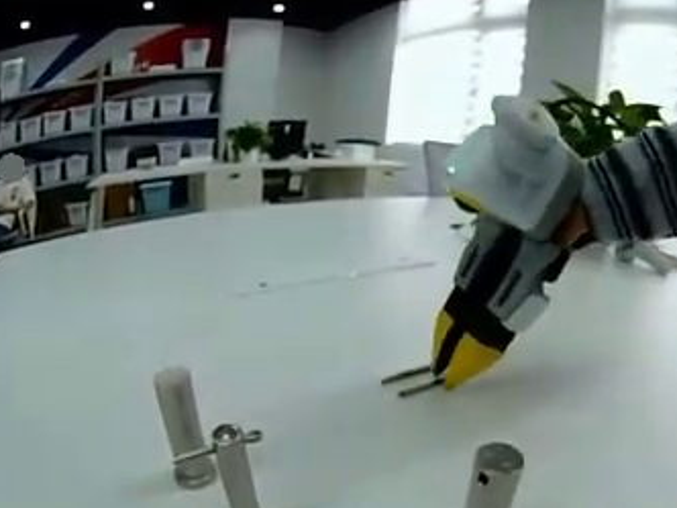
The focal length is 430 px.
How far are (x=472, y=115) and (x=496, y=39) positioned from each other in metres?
0.718

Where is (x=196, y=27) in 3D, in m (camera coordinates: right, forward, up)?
(-1.877, 4.817, 2.960)

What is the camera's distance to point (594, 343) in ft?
1.252

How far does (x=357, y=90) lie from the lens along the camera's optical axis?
499.2 centimetres

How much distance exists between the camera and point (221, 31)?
4944 millimetres

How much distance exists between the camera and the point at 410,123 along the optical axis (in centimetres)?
419.1

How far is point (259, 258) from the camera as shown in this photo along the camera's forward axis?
63.9 cm

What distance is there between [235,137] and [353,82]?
2266 millimetres

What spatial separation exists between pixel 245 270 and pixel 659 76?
2.718 m

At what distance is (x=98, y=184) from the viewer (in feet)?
8.933

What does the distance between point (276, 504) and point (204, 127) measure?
17.507ft

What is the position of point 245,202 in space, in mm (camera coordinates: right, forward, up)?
(-634, 2915, 362)

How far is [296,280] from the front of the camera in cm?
53.8

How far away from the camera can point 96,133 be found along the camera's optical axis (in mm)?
4334

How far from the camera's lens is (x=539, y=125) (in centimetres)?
21.3

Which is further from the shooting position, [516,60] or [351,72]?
[351,72]

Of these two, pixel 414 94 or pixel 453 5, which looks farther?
pixel 414 94

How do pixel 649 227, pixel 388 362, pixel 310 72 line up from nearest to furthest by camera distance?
1. pixel 649 227
2. pixel 388 362
3. pixel 310 72

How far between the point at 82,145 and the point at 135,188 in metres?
0.928

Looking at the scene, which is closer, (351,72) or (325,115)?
(351,72)

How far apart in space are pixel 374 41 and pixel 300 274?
4.852 m

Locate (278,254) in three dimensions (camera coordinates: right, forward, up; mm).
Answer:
(-92, 662, 2)

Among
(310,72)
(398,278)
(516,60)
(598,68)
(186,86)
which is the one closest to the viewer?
(398,278)
